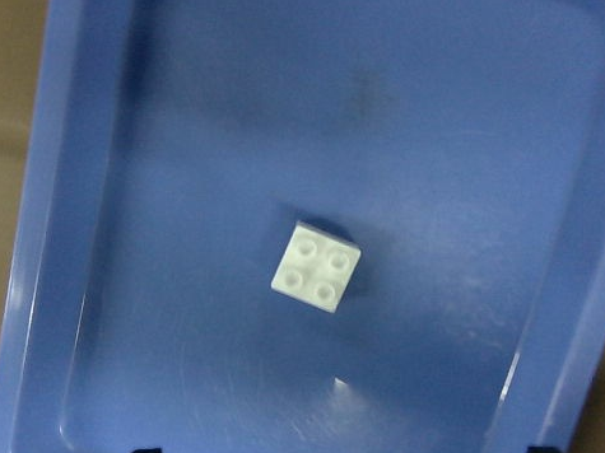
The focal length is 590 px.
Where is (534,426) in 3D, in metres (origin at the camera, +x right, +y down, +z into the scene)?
(0.109, 0.095, 0.276)

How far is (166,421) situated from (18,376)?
0.08 m

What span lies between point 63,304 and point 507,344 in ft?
0.72

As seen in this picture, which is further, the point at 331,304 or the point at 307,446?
the point at 307,446

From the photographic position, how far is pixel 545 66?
0.900 feet

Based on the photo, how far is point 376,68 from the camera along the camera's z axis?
276 millimetres

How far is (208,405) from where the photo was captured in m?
0.30

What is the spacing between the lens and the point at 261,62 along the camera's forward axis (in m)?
0.28

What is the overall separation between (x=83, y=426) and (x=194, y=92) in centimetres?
18.0

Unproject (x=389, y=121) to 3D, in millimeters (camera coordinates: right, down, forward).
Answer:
(41, -49, 279)

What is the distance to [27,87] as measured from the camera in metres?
0.28

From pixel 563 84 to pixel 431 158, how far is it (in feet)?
0.23

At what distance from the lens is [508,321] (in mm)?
293

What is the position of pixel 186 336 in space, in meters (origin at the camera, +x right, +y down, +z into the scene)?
(-0.058, 0.056, 0.296)

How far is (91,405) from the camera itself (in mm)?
302

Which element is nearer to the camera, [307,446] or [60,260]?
[60,260]

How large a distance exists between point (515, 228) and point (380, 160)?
7.3 centimetres

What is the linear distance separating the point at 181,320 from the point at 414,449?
138 mm

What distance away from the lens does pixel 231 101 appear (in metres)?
0.28

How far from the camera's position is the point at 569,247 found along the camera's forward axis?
0.28m

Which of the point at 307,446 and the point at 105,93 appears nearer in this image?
the point at 105,93
